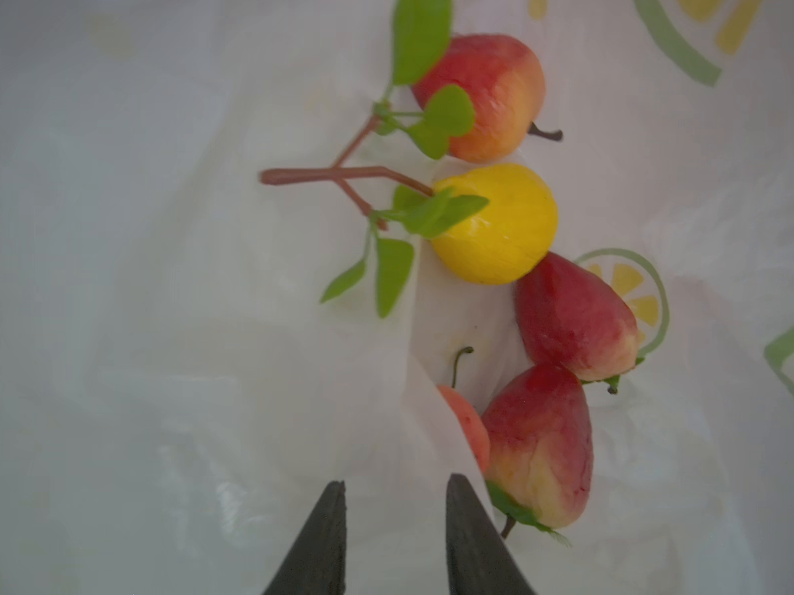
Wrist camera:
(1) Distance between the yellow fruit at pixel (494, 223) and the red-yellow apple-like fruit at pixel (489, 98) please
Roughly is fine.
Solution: 57 millimetres.
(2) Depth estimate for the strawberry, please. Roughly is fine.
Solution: 154 millimetres.
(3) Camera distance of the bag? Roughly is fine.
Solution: 114 millimetres.
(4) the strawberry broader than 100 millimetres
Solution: Nope.
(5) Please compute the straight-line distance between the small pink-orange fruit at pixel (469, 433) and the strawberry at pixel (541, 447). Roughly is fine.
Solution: 34 millimetres.
